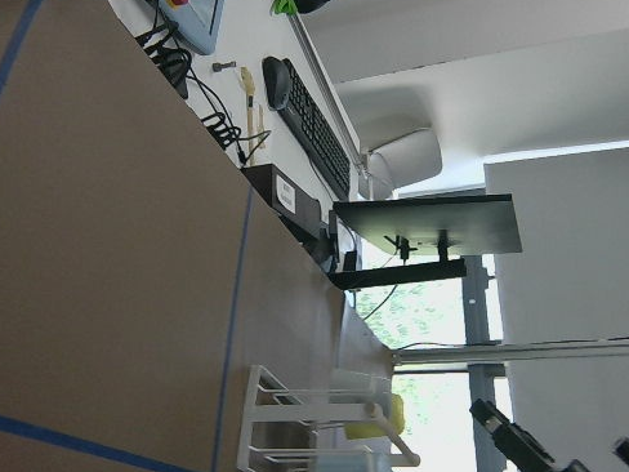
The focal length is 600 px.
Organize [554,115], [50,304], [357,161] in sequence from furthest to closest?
[554,115]
[357,161]
[50,304]

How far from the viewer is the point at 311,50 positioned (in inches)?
58.93

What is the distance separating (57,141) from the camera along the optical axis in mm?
511

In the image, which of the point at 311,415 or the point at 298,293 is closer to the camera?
the point at 311,415

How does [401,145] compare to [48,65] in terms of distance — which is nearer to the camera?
[48,65]

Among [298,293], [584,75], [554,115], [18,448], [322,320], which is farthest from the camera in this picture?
[554,115]

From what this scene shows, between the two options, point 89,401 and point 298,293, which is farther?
point 298,293

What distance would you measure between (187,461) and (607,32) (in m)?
2.12

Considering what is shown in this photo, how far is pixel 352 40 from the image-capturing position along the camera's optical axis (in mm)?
2514

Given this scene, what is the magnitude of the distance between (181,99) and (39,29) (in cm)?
21.7

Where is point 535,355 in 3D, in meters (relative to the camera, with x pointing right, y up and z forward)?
(0.498, -0.269, 1.356)

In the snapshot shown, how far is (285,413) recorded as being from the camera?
2.436ft

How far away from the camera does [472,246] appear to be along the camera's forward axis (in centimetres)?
132.5

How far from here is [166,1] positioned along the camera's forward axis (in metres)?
0.84

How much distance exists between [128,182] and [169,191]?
0.07 meters

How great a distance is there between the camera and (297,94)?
132.9cm

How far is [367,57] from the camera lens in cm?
245.1

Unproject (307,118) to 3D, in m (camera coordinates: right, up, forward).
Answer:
(-0.016, 0.272, 1.380)

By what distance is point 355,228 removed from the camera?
4.011 feet

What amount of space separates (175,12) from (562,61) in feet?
6.02

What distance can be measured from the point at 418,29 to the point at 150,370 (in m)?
2.14

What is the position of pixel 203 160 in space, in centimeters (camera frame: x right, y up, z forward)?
(-13.8, 9.3, 74.0)

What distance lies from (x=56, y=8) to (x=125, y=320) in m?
0.29
